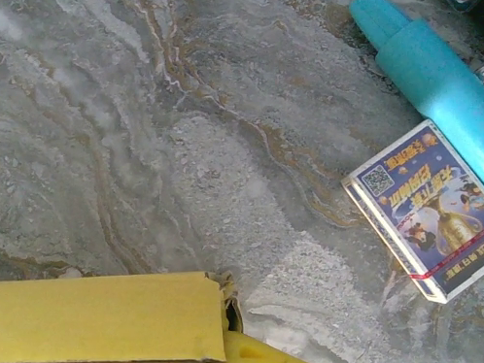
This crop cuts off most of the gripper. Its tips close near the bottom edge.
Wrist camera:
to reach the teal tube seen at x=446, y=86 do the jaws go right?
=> yes
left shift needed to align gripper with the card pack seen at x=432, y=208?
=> no
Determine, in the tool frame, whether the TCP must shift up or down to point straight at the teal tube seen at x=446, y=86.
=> up
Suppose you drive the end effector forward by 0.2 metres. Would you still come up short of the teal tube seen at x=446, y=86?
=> no
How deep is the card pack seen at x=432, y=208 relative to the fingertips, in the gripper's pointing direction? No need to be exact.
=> around 0.12 metres
